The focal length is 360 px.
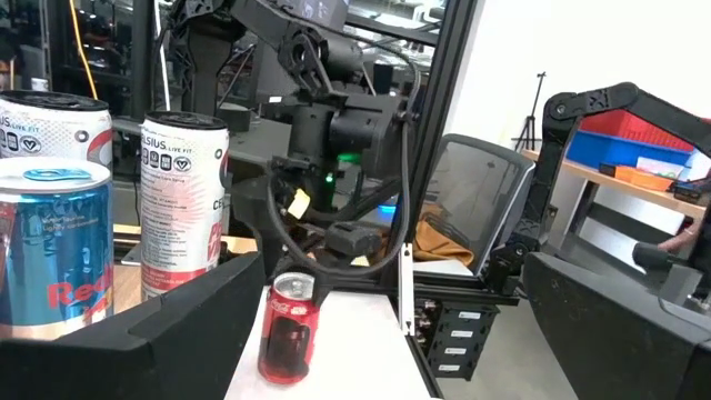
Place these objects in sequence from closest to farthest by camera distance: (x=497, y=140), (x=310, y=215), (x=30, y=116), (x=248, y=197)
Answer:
(x=30, y=116) → (x=248, y=197) → (x=310, y=215) → (x=497, y=140)

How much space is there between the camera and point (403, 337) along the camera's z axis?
56.0 centimetres

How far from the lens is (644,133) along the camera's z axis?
200.5 cm

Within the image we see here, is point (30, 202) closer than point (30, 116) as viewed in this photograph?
Yes

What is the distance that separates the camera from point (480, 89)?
335.5 centimetres

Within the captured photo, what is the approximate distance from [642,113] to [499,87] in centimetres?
303.3

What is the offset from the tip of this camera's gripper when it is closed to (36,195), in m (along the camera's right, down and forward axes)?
(-0.151, -0.023, 0.046)

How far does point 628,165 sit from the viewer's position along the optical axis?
2.008 m

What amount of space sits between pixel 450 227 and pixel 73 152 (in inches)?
47.41

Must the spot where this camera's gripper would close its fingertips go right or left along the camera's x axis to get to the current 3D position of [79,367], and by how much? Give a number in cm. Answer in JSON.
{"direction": "left", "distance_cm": 4.6}

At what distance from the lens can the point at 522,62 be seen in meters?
3.201

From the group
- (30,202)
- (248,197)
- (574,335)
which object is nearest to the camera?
(574,335)

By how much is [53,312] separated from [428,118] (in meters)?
0.520

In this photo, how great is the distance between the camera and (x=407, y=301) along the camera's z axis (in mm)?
591

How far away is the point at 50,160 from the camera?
0.615 feet

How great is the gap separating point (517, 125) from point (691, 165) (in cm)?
155.8

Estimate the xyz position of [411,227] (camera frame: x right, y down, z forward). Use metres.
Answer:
(0.091, 0.041, 0.625)

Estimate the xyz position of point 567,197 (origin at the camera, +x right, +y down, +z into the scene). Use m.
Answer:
(1.669, -0.050, 2.864)

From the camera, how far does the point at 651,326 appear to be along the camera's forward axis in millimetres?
65

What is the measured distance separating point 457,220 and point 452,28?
0.826 meters

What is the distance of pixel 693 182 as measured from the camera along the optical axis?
1.562m

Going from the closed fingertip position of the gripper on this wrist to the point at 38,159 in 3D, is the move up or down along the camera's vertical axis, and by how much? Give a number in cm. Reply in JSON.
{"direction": "up", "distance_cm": 4.2}

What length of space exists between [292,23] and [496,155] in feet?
3.290

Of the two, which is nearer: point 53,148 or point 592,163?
point 53,148

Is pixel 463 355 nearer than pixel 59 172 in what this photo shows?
No

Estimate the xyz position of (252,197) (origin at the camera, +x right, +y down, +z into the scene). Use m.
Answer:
(-0.096, -0.006, 0.326)

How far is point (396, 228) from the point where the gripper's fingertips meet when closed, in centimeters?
52.4
